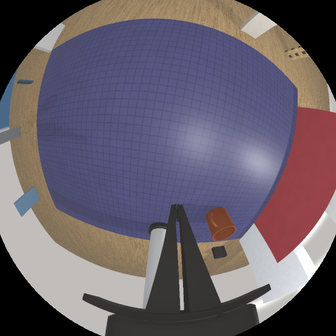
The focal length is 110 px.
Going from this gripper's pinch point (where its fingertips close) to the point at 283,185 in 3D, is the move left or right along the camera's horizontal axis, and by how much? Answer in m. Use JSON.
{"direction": "right", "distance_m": 0.678}

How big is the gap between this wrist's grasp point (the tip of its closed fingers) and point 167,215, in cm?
26.6

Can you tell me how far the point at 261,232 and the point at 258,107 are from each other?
0.760 metres

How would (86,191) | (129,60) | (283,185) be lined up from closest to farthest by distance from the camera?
(129,60), (86,191), (283,185)

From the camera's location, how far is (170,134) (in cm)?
25.7

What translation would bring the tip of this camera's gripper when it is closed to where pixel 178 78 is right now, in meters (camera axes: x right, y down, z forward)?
(0.015, -0.252, 0.083)

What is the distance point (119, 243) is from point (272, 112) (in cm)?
230.2

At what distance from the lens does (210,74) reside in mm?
195

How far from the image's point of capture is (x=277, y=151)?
0.875ft

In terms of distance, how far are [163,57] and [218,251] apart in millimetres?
2357

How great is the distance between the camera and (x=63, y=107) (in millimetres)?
209

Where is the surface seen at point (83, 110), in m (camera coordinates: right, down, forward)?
(-0.235, -0.160, 0.223)

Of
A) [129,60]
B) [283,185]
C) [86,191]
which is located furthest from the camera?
[283,185]

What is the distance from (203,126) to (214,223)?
0.863ft

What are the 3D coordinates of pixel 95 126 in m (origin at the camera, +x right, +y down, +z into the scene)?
(-0.195, -0.112, 0.243)

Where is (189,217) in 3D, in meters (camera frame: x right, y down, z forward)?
(0.075, 0.174, 0.364)

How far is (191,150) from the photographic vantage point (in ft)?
0.893

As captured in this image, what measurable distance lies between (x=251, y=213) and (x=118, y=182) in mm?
551

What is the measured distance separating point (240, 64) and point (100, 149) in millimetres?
464

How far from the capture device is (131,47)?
0.159 meters

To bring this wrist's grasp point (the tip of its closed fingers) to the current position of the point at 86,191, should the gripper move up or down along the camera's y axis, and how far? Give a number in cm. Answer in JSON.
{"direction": "down", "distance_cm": 4.1}

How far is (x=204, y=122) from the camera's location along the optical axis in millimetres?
245

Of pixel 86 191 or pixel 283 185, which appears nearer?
pixel 86 191

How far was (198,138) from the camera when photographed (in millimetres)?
260

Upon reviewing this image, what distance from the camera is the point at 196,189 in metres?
0.318

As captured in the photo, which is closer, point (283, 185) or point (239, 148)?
point (239, 148)
